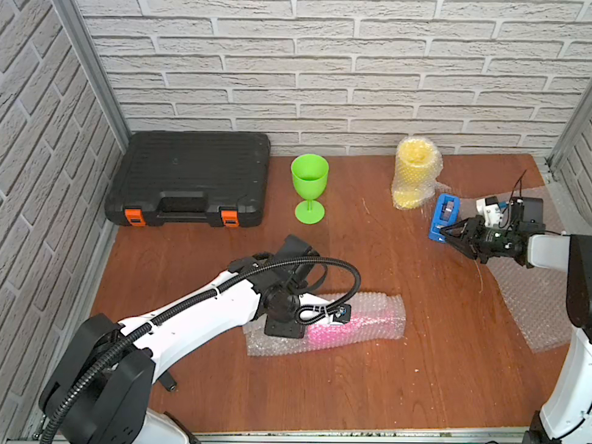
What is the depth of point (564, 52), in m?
1.021
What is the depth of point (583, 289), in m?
0.567
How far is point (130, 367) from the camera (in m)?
0.429
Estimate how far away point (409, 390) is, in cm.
84.7
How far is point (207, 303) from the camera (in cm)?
54.0
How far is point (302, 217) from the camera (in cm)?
110.3
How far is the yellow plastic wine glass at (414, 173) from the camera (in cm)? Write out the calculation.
Edges: (412, 207), (416, 139)
Real size ≈ 17.4 cm
Size in the image = sqrt((416 - 412)^2 + (207 - 139)^2) = 68 px
Focal length ≈ 440 px
Depth = focal length * real size / size in the image = 440 * 17.4 / 68 = 112.6 cm
